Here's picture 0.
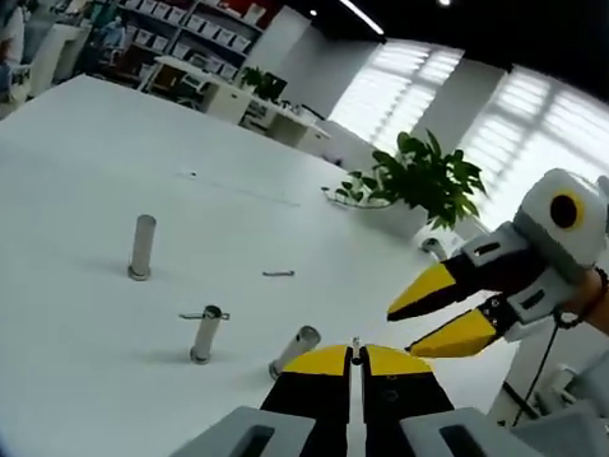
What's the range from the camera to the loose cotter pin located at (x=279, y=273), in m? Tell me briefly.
I'd say 0.37 m.
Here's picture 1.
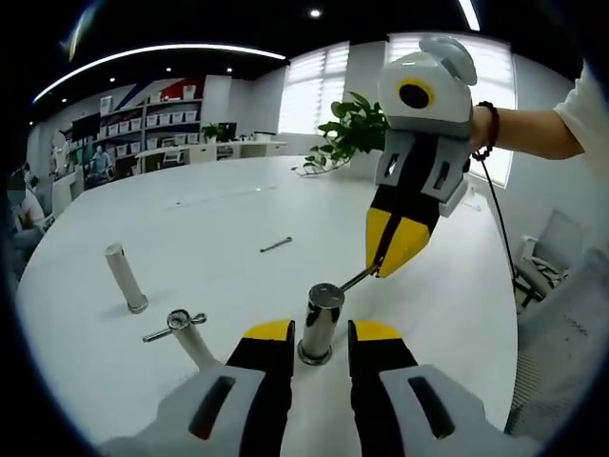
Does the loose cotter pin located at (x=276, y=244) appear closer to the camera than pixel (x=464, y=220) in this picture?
Yes
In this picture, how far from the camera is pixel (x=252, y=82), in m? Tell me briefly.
Somewhere near 4.42 m.
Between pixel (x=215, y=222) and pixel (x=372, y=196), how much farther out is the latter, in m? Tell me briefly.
Something like 0.25 m.
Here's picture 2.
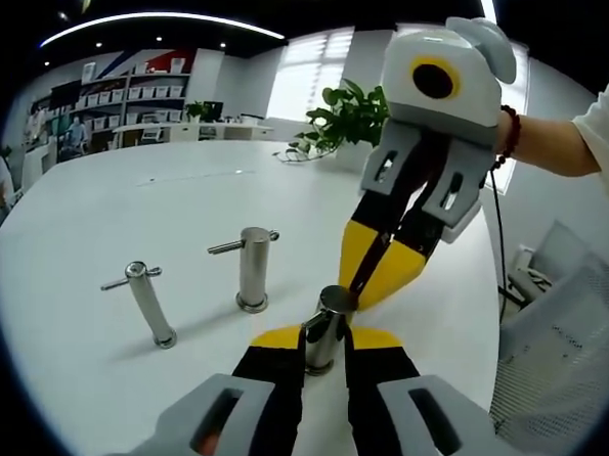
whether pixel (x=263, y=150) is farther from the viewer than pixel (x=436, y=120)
Yes
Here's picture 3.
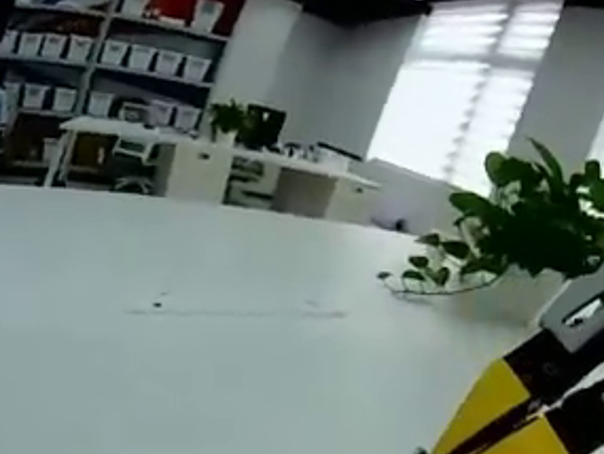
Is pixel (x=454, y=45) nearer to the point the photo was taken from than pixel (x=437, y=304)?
No
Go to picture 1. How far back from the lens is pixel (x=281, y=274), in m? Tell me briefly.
It's 0.21 m away.
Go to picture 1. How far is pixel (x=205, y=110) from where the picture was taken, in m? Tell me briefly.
Approximately 3.80 m.
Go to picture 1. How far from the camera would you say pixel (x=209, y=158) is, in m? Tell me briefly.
Its depth is about 2.47 m.
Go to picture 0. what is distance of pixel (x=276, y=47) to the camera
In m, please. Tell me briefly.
Roughly 4.55 m from the viewpoint.
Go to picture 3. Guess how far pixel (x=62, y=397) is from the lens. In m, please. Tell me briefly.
Roughly 0.30 m from the viewpoint.
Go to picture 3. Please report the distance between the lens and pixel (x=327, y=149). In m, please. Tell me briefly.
Approximately 4.23 m.
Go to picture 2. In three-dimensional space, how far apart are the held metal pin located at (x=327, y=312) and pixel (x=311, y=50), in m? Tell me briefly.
~4.38 m
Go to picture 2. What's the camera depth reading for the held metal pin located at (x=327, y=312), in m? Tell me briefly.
The depth is 0.10 m.
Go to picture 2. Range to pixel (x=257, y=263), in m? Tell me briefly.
Approximately 0.14 m.
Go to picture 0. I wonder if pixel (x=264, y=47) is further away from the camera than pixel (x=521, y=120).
Yes
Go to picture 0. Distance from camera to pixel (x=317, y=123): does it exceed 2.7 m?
Yes
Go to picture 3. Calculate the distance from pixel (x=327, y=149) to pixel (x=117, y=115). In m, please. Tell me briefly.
Around 2.46 m, point to point.
